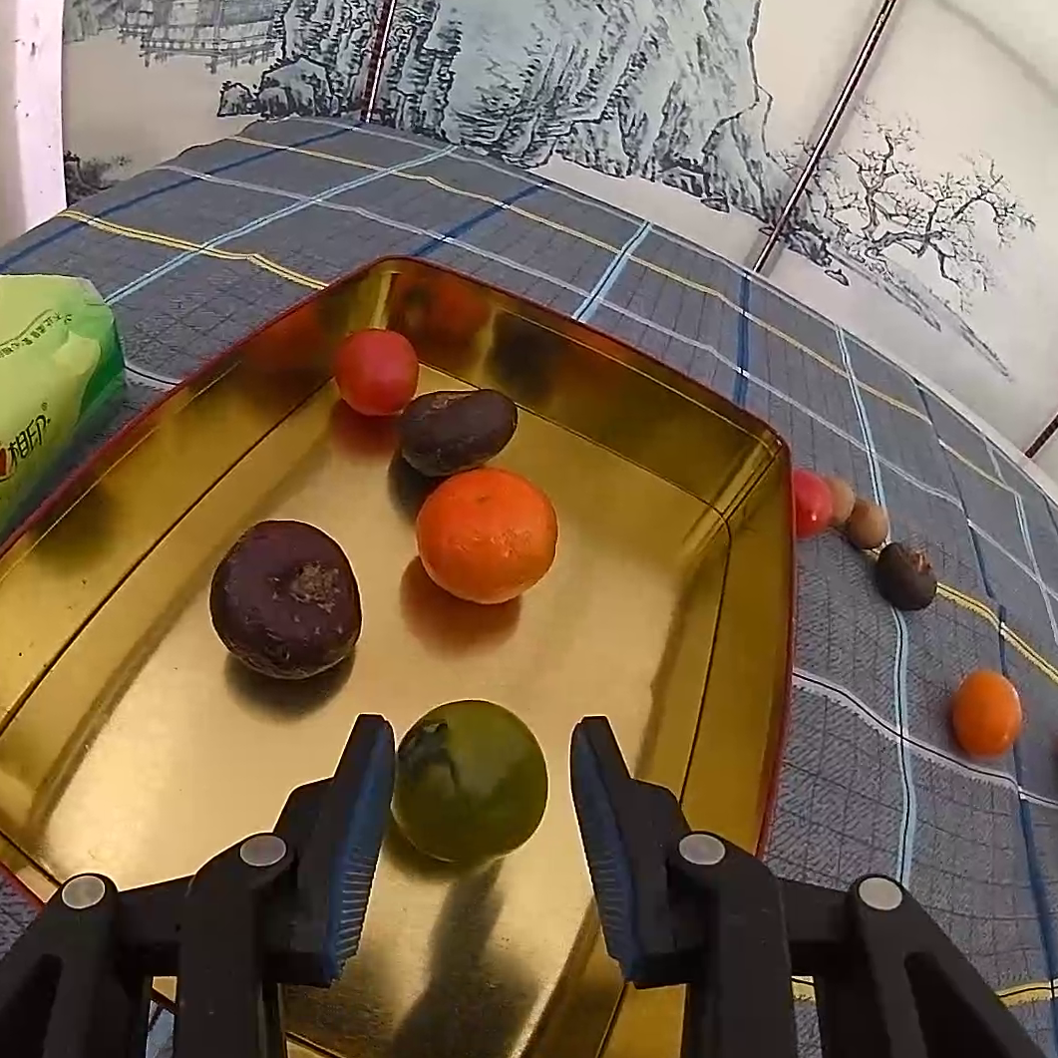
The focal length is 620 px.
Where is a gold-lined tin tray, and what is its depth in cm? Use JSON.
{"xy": [81, 716], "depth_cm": 13.7}
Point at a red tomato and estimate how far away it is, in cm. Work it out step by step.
Location: (375, 365)
Opposite edges: (334, 371), (418, 371)
Apparent size = 418 − 334 = 84 px
True size ≈ 3.1 cm
Distance = focal length × true size / apparent size = 620 × 3.1 / 84 = 22.9 cm
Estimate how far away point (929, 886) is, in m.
0.168
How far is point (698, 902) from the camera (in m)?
0.068
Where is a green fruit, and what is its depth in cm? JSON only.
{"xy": [469, 770], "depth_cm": 12.3}
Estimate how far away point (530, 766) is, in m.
0.130
